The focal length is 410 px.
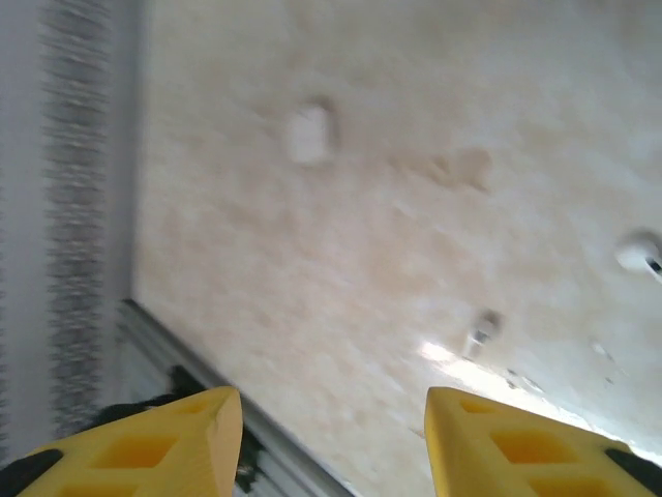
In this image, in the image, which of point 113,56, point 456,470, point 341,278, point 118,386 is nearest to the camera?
point 456,470

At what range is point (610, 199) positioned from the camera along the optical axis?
0.680 feet

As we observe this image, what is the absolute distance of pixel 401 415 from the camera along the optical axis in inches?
12.18

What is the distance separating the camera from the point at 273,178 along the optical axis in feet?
1.297

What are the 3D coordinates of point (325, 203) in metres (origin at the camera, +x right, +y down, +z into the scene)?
(-0.005, -0.042, 0.349)

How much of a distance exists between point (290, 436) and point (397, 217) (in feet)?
0.830

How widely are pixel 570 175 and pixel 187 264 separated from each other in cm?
44.8

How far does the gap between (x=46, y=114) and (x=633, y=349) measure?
711 millimetres

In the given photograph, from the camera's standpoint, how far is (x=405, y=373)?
304mm

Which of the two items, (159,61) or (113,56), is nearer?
(159,61)

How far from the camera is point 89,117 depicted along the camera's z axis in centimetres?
60.8

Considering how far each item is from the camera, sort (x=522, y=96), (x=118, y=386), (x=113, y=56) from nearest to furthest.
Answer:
(x=522, y=96) < (x=113, y=56) < (x=118, y=386)

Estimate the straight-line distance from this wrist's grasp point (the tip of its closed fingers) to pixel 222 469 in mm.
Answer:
27

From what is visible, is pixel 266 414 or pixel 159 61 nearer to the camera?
pixel 266 414

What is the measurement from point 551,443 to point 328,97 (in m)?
0.317

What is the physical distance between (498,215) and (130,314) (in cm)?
63.4

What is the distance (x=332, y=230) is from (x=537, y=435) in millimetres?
282

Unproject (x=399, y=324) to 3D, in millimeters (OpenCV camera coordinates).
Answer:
(51, 54, 305)

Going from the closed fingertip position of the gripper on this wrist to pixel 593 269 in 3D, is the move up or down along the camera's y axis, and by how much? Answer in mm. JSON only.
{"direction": "up", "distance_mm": 26}

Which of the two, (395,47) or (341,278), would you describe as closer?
(395,47)

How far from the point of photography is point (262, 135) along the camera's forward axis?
40.2 cm

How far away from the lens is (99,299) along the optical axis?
2.259ft

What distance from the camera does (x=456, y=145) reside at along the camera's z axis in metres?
0.263

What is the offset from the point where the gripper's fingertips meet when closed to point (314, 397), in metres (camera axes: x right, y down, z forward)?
(-0.016, 0.098, 0.283)

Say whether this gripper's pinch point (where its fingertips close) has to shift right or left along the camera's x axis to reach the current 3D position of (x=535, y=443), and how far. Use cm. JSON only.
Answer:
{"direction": "right", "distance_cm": 3.5}

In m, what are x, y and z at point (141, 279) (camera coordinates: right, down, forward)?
(-0.301, 0.041, 0.642)

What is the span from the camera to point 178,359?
0.566 metres
